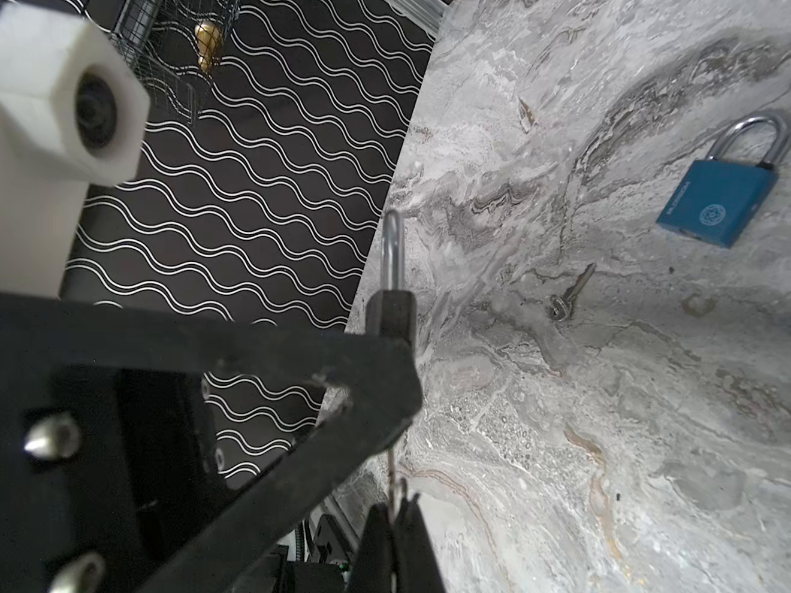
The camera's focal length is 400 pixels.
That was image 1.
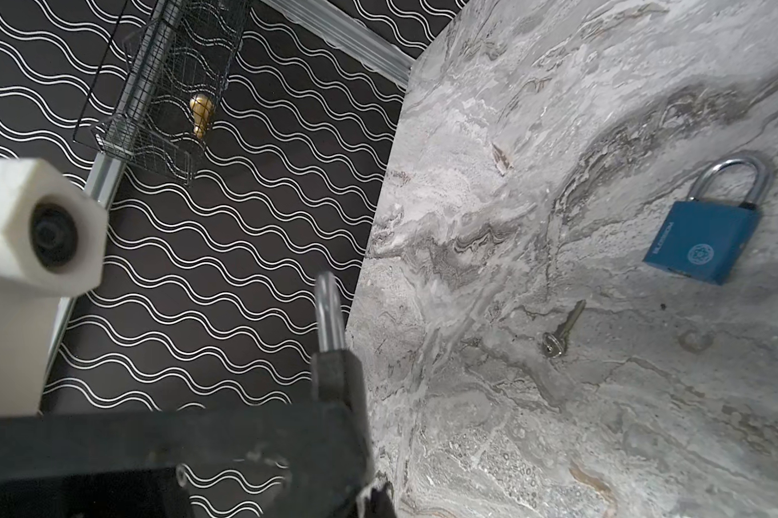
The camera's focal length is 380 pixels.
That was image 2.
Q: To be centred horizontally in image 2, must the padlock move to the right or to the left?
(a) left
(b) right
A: (a) left
